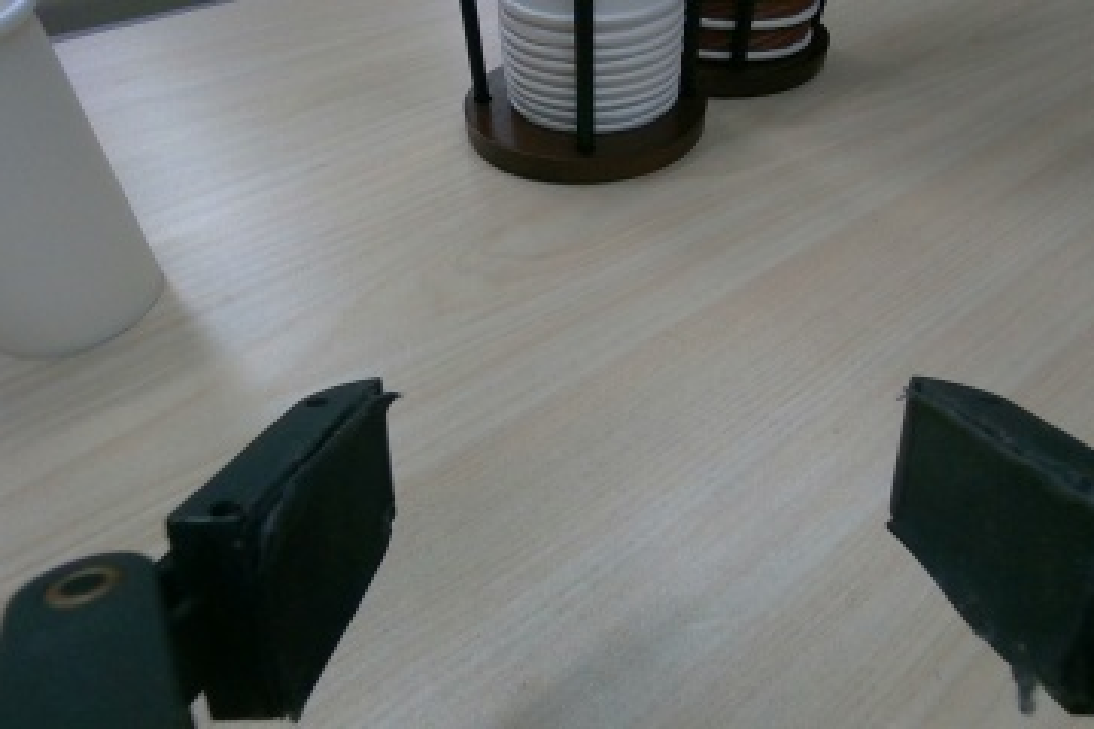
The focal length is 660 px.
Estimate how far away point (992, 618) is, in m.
0.078
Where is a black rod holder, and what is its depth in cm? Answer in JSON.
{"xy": [478, 86], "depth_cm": 28.5}
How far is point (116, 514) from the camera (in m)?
0.166
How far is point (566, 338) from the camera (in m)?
0.206
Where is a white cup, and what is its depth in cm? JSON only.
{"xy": [53, 268], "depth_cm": 18.9}
